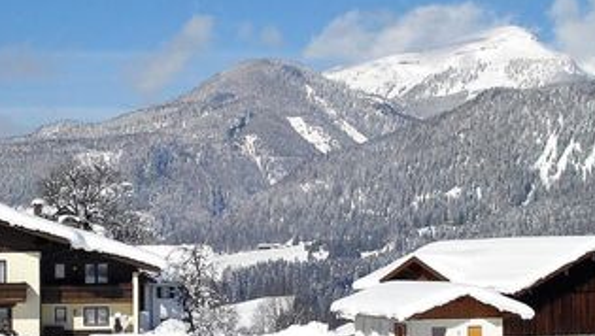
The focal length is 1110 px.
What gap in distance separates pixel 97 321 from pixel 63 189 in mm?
18578

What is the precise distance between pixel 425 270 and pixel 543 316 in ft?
27.3

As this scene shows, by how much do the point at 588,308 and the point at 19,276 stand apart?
1131 inches

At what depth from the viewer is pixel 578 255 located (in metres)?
56.9

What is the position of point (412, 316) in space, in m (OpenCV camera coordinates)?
(5.57, 7.16, 53.59)

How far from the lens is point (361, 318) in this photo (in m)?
62.3

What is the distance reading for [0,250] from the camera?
5039 centimetres

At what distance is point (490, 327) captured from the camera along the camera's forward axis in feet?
179

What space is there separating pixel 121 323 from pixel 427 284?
1707 centimetres

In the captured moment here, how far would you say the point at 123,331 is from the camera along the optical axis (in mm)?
51288

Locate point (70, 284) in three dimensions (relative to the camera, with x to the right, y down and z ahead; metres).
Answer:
(-10.80, 5.53, 52.64)

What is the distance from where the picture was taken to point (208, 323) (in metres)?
51.2

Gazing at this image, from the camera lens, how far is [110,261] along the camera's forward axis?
52348mm

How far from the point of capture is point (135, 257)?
50.2m

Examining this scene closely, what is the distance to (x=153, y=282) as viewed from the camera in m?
62.5

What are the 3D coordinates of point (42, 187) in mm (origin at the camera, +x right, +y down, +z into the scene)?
(-16720, 1299, 72687)

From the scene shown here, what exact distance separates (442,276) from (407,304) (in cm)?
735

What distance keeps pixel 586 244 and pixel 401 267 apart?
1157cm
